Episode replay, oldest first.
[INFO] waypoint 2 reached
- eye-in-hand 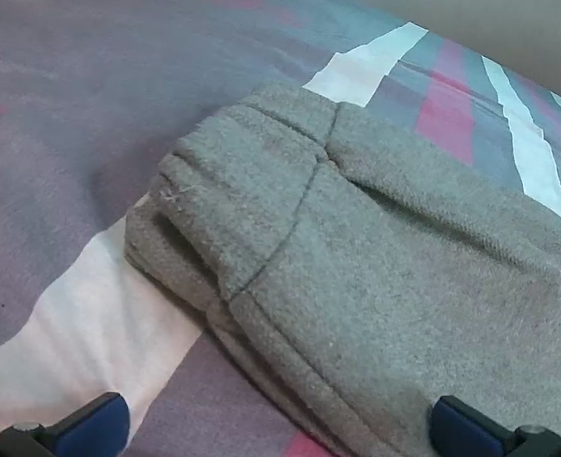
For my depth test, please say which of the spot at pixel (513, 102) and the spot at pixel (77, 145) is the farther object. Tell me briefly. the spot at pixel (513, 102)
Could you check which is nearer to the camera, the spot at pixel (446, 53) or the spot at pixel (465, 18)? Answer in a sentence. It looks like the spot at pixel (446, 53) is nearer.
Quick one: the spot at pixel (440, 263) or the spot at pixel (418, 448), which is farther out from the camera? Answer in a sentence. It would be the spot at pixel (440, 263).
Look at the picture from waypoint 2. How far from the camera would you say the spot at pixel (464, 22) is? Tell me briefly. 144.8 cm or so.
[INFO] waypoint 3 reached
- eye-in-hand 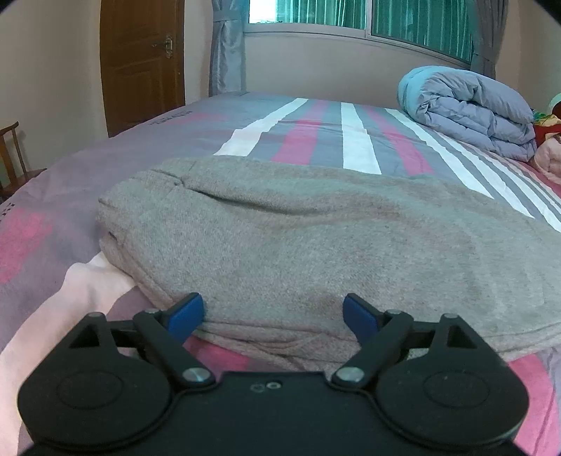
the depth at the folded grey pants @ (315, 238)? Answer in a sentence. Its depth is about 19.7 cm.
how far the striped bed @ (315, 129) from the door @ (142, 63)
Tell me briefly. 173.7 cm
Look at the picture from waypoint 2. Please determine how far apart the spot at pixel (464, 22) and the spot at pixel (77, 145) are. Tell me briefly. Estimated: 159.9 cm.
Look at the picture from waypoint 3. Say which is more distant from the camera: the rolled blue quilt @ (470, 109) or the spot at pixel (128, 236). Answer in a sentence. The rolled blue quilt @ (470, 109) is the farther one.
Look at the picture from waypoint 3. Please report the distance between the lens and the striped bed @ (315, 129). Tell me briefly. About 51.8 cm from the camera.
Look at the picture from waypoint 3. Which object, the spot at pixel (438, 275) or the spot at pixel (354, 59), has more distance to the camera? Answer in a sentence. It's the spot at pixel (354, 59).
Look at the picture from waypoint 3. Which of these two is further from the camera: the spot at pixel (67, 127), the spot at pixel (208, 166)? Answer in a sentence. I'd go with the spot at pixel (67, 127).
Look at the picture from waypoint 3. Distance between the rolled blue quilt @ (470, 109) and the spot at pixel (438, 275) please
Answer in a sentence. It comes to 84.3 cm.
